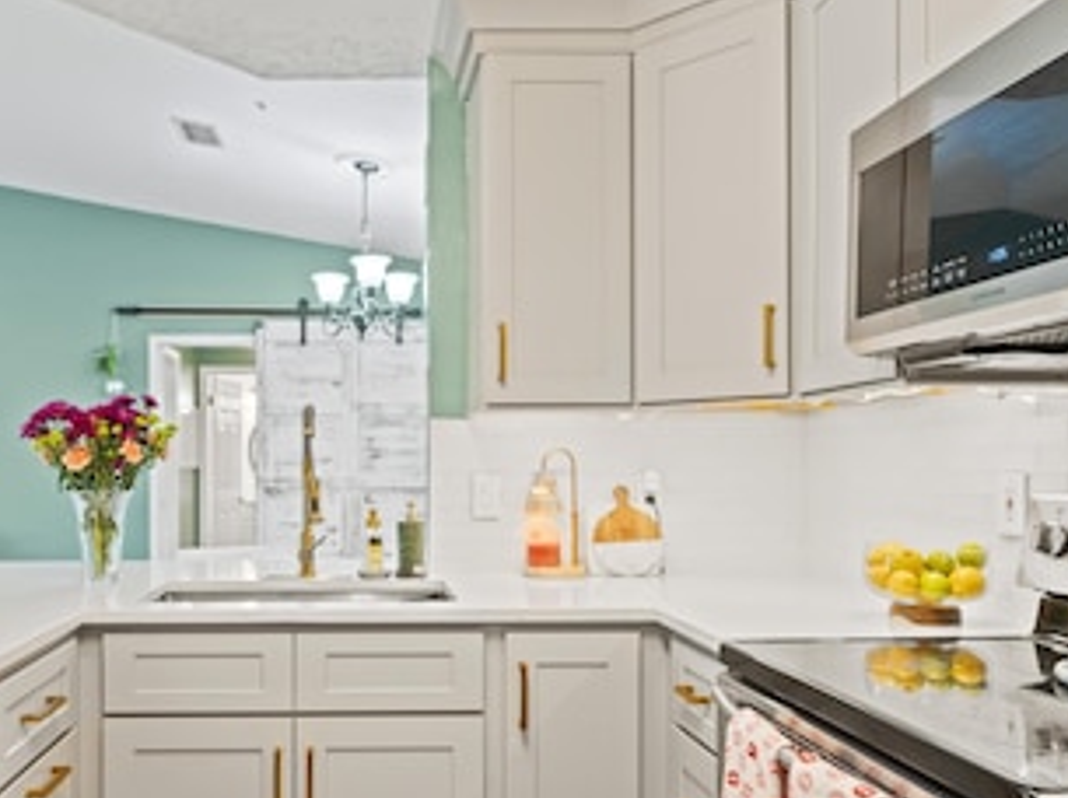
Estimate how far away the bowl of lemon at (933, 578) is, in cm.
210.5
